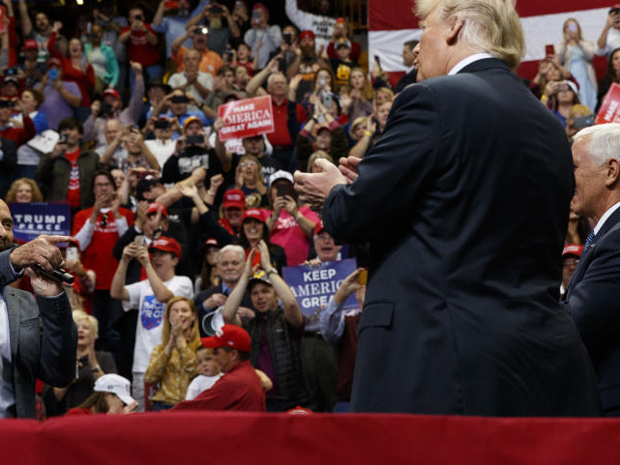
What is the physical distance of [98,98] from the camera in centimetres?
1314

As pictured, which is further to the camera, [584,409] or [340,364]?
[340,364]

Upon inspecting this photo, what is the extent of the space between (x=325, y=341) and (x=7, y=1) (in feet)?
29.3

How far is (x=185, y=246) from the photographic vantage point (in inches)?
384

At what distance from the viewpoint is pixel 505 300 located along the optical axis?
2512 millimetres

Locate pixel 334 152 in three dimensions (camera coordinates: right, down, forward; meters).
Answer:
(0.22, -0.73, 10.61)

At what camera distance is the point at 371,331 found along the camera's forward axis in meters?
2.56

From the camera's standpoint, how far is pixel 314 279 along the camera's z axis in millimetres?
8523

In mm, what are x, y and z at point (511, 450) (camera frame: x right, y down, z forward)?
(329, 357, 1929)

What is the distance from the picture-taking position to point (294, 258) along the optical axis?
9.38m

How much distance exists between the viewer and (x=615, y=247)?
10.9ft

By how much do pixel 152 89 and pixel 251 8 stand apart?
4.31 metres

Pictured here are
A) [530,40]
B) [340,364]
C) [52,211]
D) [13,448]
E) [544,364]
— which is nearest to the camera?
[13,448]

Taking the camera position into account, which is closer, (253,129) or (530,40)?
(253,129)

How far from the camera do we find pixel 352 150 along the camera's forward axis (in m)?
10.6

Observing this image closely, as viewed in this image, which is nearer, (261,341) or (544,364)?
(544,364)

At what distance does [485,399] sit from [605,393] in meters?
0.96

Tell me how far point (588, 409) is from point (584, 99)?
9318 millimetres

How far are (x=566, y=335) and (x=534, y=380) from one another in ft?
0.50

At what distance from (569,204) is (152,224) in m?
7.00

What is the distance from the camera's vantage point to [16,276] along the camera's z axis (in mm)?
3361

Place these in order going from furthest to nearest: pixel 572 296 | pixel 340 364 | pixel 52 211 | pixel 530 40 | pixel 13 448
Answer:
pixel 530 40 > pixel 52 211 > pixel 340 364 > pixel 572 296 > pixel 13 448

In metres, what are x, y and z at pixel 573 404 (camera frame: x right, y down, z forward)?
(0.58, 0.38, 2.58)
